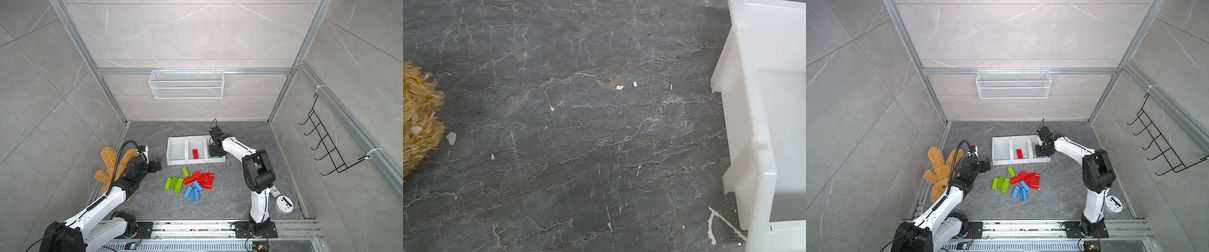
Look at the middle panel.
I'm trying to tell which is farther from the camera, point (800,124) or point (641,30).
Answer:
point (641,30)
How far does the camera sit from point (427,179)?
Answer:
about 0.255 m
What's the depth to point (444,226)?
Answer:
about 0.239 m
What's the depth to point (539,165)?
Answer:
about 0.254 m
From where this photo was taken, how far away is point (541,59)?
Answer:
about 0.298 m
